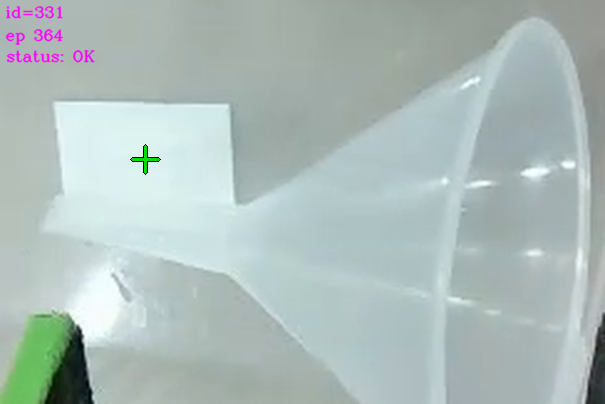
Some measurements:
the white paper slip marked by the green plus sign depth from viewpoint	24 cm
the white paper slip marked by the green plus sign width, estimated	3 cm
